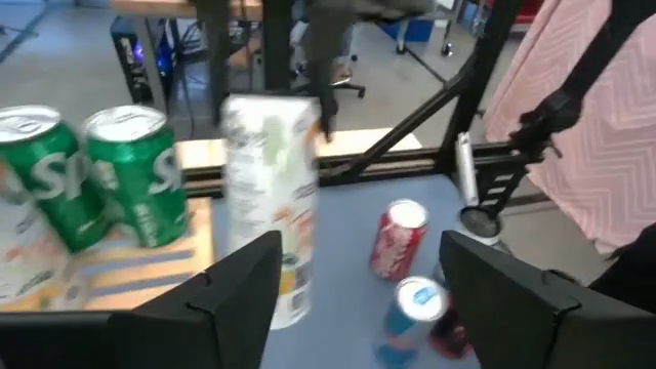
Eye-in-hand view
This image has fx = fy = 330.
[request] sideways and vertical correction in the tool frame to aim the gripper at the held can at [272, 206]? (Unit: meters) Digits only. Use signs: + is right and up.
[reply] [-0.046, -0.023]
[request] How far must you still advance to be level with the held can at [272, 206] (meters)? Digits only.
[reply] 0.087
